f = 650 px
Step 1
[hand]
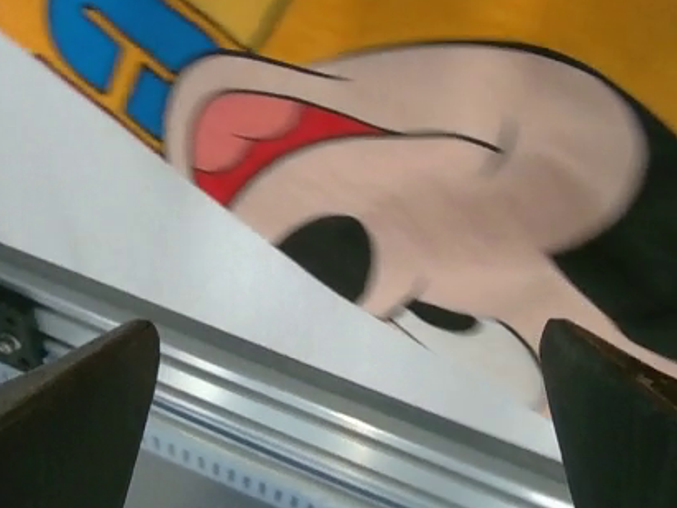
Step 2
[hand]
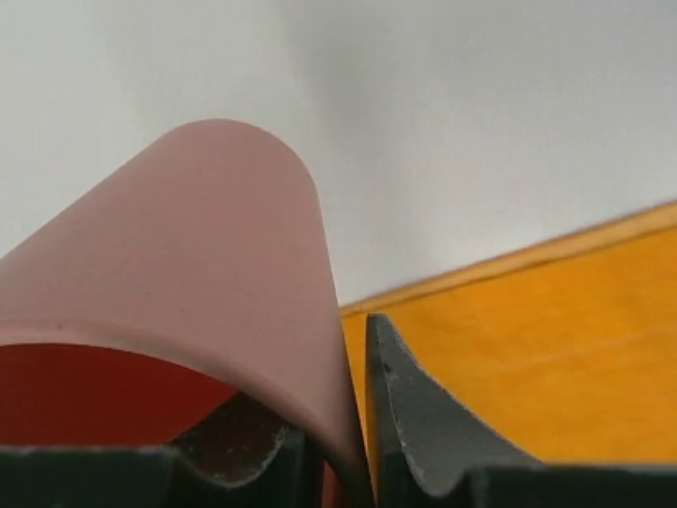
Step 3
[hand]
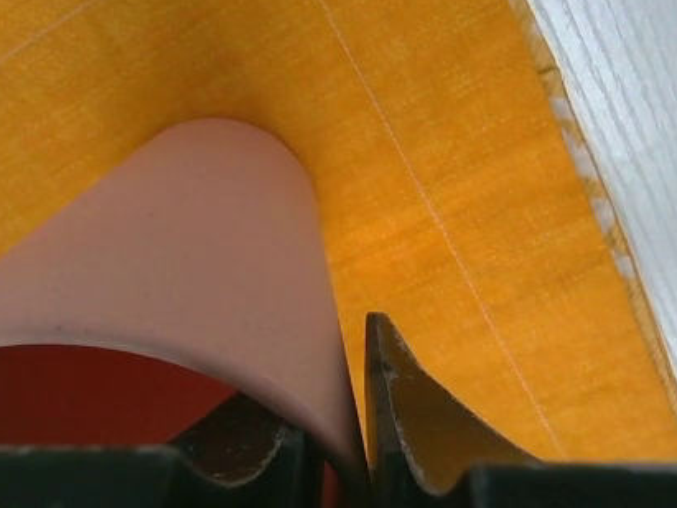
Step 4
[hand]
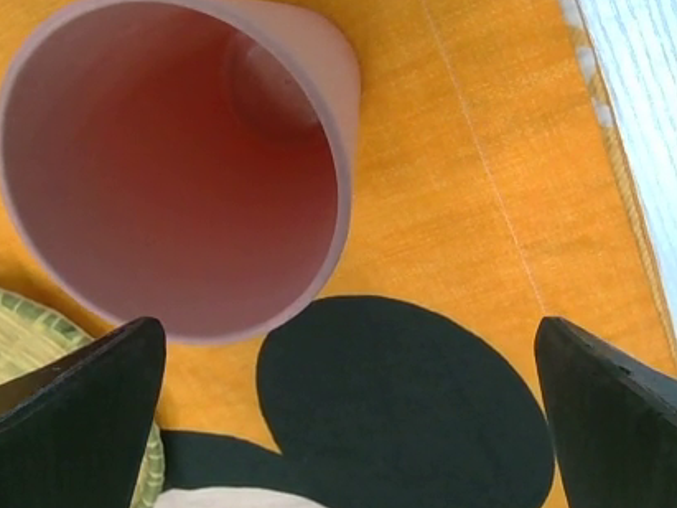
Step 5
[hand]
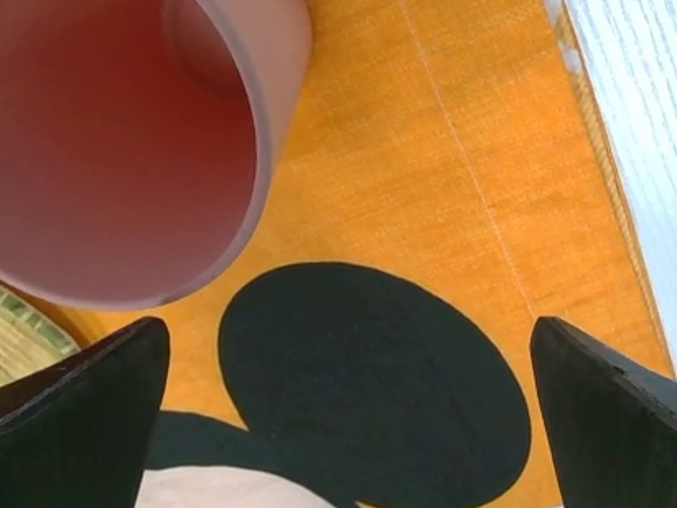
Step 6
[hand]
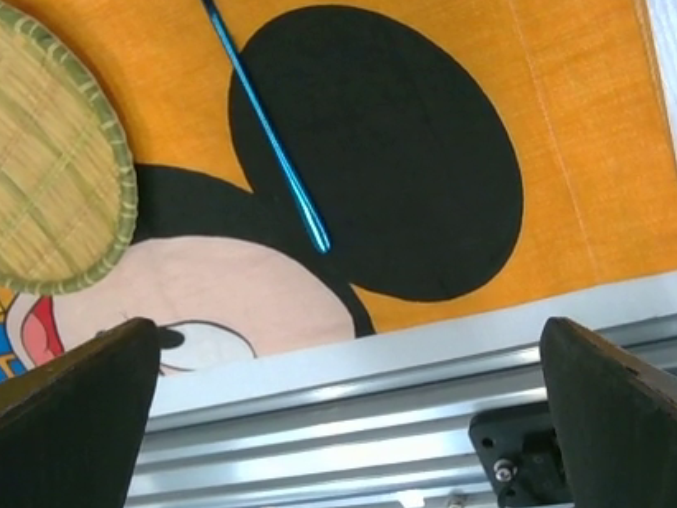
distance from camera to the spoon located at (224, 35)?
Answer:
0.309 m from the camera.
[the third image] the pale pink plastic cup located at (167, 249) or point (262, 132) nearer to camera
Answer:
The pale pink plastic cup located at (167, 249) is the nearer one.
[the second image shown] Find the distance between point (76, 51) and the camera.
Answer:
I'd say 0.369 m.
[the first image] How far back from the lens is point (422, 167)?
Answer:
Roughly 0.214 m from the viewpoint.
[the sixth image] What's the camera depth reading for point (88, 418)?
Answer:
Close to 0.113 m.
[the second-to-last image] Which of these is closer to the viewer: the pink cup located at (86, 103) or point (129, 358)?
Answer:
Point (129, 358) is closer to the camera.
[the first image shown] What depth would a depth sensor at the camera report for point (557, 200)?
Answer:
That's 0.202 m.
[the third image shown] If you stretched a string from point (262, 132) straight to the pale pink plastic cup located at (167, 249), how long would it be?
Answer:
Estimated: 0.096 m.
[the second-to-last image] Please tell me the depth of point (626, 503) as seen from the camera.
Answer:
I'd say 0.096 m.
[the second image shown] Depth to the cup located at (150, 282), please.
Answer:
Maybe 0.094 m.
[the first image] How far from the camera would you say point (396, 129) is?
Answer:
0.209 m or so.
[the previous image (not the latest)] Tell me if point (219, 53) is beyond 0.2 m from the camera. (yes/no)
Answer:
yes
